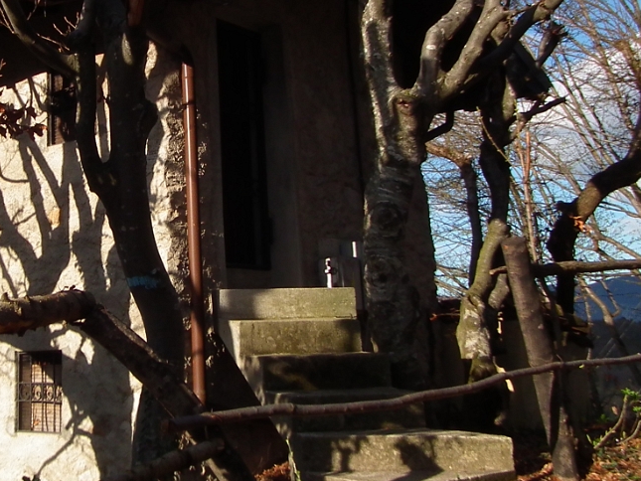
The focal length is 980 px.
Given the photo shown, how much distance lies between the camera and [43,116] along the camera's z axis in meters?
7.54

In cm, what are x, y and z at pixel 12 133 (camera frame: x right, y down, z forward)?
(-188, -65, 576)

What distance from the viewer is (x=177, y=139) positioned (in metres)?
6.88

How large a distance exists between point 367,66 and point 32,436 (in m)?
3.73

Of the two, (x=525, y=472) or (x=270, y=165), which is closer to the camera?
(x=525, y=472)

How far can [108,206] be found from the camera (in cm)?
573

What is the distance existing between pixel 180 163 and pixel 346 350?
5.76 ft

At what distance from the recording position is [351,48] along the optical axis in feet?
29.6

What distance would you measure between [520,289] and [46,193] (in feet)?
11.8

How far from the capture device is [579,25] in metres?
14.9

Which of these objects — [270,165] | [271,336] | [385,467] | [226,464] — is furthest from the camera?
[270,165]

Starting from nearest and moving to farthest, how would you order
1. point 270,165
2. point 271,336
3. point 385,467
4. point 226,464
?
point 226,464 < point 385,467 < point 271,336 < point 270,165

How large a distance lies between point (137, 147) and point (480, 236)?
4848 mm

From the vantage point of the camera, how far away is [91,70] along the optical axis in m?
5.64

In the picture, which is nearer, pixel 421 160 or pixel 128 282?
pixel 128 282

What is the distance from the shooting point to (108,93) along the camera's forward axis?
18.9ft

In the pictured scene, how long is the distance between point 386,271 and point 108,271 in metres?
1.96

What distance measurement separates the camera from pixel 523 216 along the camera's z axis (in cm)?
1751

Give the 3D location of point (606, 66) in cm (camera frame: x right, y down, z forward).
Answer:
(391, -246, 1429)

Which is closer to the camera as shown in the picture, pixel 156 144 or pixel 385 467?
pixel 385 467

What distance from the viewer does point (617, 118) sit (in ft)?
51.2

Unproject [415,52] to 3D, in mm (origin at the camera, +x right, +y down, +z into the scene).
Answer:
(1022, -2066, 10830)

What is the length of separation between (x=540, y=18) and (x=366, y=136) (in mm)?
1876
